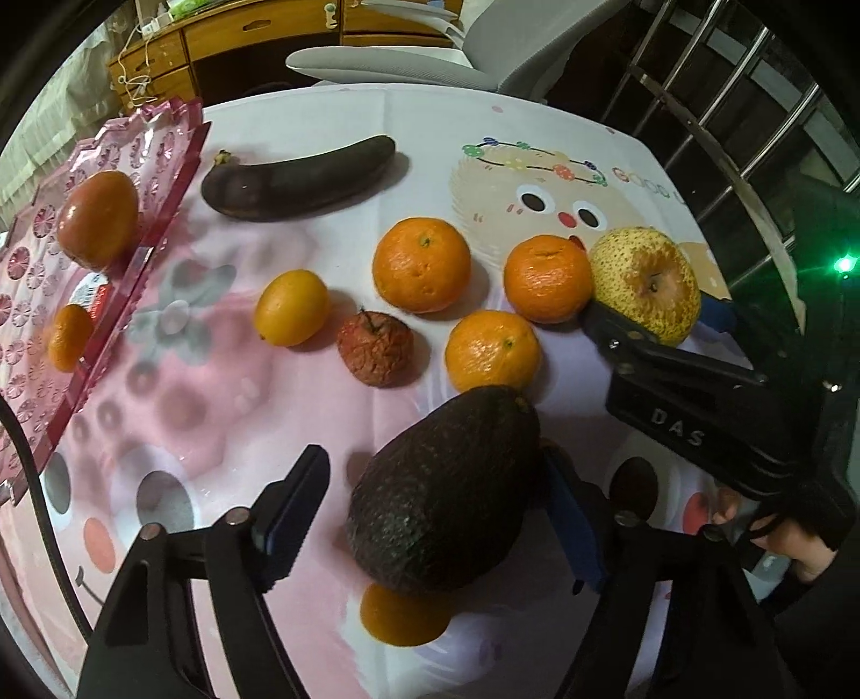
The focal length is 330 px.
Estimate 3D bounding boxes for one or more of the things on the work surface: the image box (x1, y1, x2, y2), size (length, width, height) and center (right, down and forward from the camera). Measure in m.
wrinkled red fruit: [336, 311, 413, 387], [0.031, 0.026, 0.027], [-0.023, 0.002, 0.139] m

